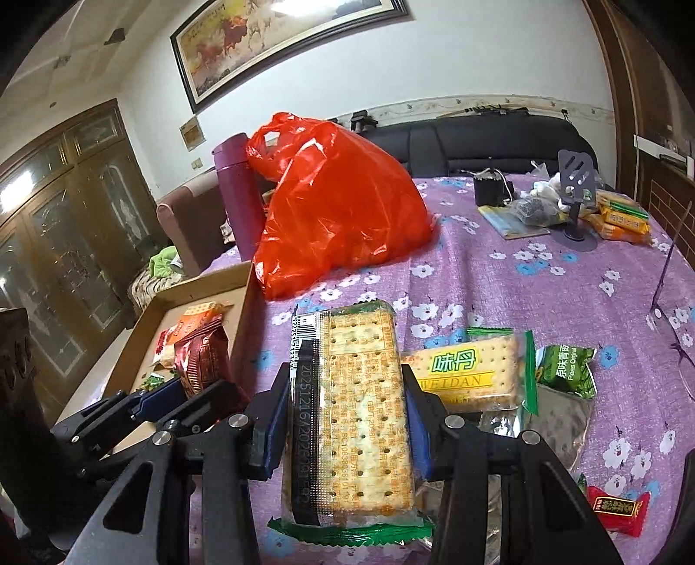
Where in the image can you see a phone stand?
(576,204)

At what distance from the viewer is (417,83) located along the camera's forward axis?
3.715ft

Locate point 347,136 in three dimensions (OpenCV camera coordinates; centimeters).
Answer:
(0.5, -21.2, 30.0)

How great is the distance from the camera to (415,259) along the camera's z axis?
32.4 cm

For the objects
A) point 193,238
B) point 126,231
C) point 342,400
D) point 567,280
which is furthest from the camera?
point 126,231

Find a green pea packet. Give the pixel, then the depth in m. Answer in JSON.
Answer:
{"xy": [565, 370], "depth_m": 0.130}

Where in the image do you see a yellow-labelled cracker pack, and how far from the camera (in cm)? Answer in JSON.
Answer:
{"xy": [469, 374], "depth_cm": 15.1}

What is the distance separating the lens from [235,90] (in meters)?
1.48

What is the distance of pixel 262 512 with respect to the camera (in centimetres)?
14.1

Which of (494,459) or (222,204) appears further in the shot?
(222,204)

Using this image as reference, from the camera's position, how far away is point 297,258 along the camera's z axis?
32.9 cm

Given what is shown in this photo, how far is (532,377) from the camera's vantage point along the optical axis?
12.8cm

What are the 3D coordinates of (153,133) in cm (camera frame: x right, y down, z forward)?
(-211.4, -186.1, 196.7)

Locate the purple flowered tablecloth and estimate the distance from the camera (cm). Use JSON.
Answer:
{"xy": [500, 287], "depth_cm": 24.4}

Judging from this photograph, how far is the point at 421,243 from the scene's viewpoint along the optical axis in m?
0.34

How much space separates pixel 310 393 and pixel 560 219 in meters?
0.41

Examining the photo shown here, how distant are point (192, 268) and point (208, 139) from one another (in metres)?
1.44

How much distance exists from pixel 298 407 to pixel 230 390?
6.3 cm

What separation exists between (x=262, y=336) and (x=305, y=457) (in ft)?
0.75

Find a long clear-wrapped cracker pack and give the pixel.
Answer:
[356, 413]

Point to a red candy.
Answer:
(619, 509)

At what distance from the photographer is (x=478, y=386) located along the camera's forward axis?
140 millimetres
